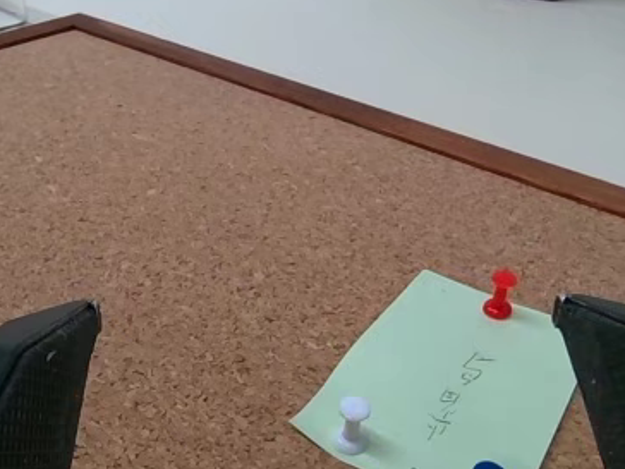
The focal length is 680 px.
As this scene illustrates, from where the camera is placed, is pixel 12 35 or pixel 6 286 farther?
pixel 12 35

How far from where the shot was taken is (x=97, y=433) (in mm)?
147

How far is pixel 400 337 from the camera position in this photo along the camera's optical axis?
181mm

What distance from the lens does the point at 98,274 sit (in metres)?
0.196

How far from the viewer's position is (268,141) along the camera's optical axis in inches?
10.94

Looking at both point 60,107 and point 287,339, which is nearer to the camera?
point 287,339

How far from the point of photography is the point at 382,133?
289 millimetres

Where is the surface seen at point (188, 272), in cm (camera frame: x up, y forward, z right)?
(-1.1, 20.0, -3.7)

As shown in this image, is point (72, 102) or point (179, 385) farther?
point (72, 102)

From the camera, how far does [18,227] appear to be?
214 mm

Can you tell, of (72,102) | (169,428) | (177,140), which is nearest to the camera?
(169,428)

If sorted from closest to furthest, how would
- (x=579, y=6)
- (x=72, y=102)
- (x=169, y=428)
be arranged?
1. (x=169, y=428)
2. (x=72, y=102)
3. (x=579, y=6)

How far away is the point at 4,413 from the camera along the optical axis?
6.5 cm

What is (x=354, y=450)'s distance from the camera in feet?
0.485

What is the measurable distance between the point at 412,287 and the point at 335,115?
12.3 cm

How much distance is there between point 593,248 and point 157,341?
0.142 metres

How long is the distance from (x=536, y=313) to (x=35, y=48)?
0.300 m

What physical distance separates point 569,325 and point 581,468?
0.065 meters

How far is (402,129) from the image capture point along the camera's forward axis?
0.290 meters

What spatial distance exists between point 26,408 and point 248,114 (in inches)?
9.44

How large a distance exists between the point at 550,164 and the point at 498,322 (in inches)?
4.03

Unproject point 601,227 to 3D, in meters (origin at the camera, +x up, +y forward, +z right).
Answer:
(0.002, 0.236, 0.097)

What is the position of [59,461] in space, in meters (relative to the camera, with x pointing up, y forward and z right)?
(-0.027, 0.078, -0.031)
